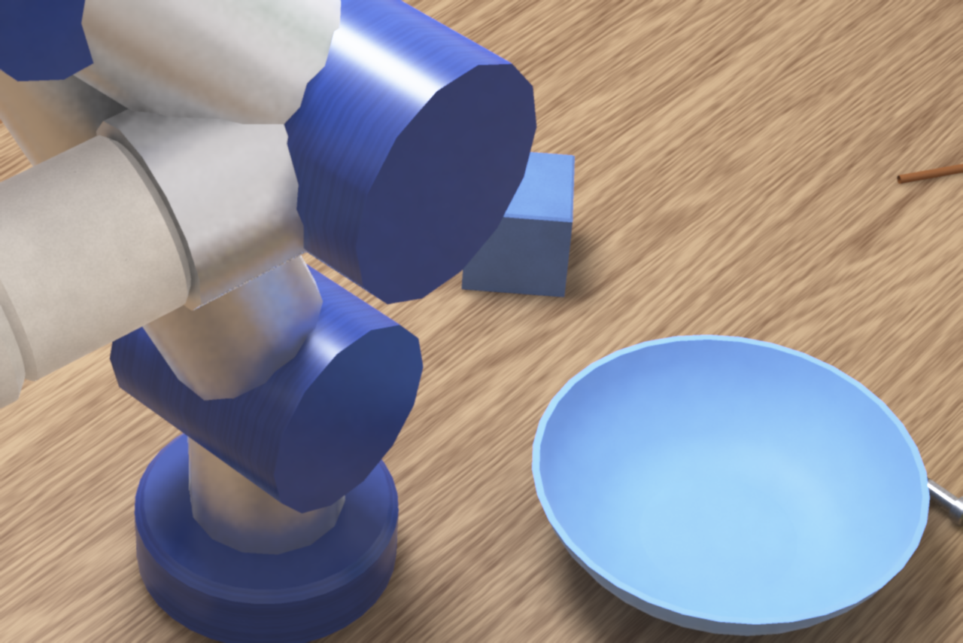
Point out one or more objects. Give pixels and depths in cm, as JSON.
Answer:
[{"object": "bowl", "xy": [730, 483], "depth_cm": 107.5}]

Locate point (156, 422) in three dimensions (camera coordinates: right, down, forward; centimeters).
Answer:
(-14.5, 4.5, 108.7)

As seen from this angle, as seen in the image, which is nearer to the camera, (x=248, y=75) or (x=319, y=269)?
(x=248, y=75)

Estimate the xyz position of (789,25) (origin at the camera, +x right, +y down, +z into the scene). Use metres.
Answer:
(0.169, -0.163, 1.341)

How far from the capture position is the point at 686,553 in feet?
3.423

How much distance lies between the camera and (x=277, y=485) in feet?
3.018

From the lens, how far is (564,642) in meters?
1.008

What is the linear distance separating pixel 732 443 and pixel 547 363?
9.9cm

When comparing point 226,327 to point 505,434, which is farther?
point 505,434

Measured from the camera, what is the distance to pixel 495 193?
77.4 cm

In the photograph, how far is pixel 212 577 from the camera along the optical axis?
97.7 centimetres

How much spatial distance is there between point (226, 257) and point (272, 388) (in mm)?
184

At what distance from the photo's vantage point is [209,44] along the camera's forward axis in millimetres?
712

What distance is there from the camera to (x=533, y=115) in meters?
0.768

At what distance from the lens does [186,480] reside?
1015mm

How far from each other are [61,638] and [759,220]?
421mm

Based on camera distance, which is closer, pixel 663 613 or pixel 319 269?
pixel 663 613

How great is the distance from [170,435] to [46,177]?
37.4 centimetres
